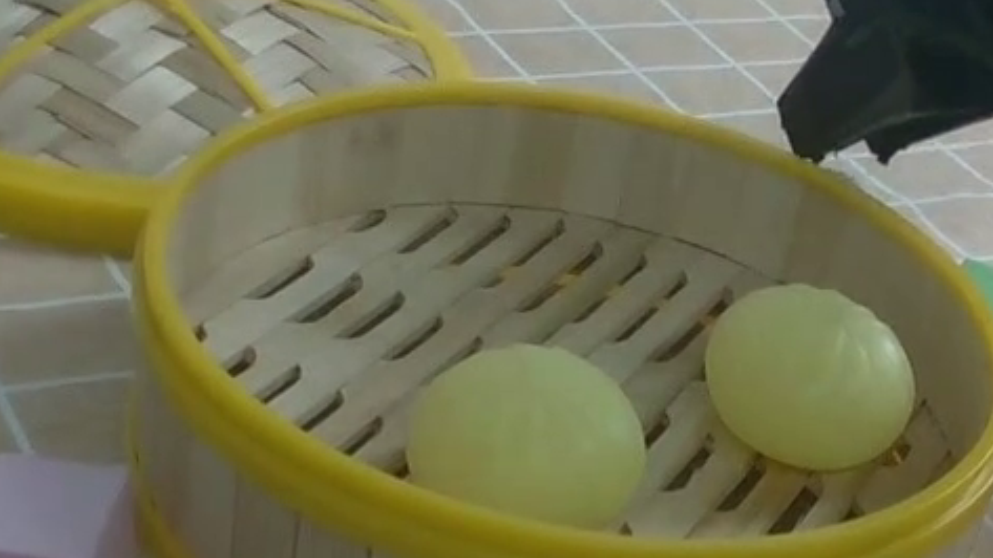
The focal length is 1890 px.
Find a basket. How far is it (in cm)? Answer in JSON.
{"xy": [416, 225], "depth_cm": 55.4}
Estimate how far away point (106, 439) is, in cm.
49.0
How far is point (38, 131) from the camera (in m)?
0.57
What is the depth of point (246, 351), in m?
0.48
